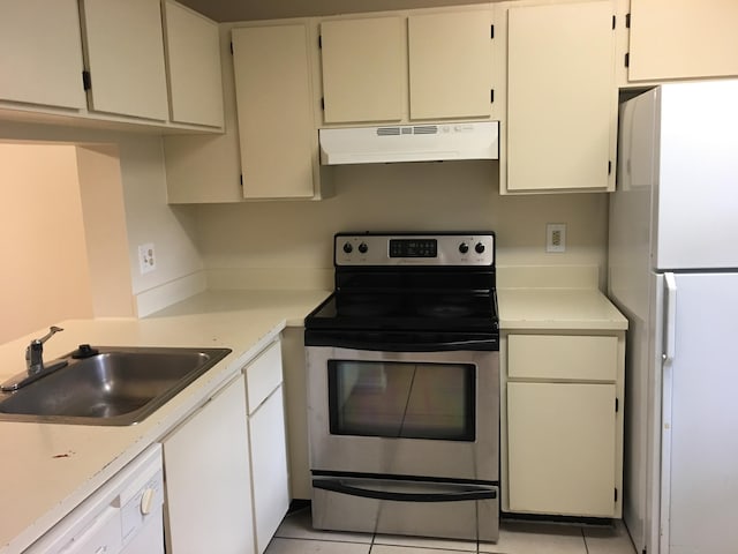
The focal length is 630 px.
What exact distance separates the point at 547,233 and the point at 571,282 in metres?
0.24

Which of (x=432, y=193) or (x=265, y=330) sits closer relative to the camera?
(x=265, y=330)

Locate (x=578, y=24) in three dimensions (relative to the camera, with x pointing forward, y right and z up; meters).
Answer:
(2.32, 0.77, 0.93)

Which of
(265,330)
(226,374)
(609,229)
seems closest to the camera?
(226,374)

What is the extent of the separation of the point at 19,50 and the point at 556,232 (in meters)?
2.12

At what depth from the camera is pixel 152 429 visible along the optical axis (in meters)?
1.41

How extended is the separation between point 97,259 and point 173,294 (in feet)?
1.31

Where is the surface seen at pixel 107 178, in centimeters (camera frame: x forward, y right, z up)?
(238, -99, 37)

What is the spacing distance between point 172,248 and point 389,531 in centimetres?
150

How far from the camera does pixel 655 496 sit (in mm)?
2121

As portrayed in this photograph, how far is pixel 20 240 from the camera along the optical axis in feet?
9.29

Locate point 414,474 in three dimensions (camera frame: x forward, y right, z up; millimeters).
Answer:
(2373, 171, -743)

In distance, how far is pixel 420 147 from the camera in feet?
7.91

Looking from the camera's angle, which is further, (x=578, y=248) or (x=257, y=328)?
(x=578, y=248)

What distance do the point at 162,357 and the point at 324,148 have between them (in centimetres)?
102

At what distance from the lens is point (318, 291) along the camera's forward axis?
2945 millimetres

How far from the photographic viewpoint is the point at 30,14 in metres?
1.56

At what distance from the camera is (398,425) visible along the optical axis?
2.37 meters

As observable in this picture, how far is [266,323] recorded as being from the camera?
2324 mm

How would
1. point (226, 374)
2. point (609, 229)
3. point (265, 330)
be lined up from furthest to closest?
point (609, 229) > point (265, 330) > point (226, 374)

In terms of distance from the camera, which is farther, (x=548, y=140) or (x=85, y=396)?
(x=548, y=140)

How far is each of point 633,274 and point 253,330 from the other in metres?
1.37

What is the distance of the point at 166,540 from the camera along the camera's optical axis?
1.52m
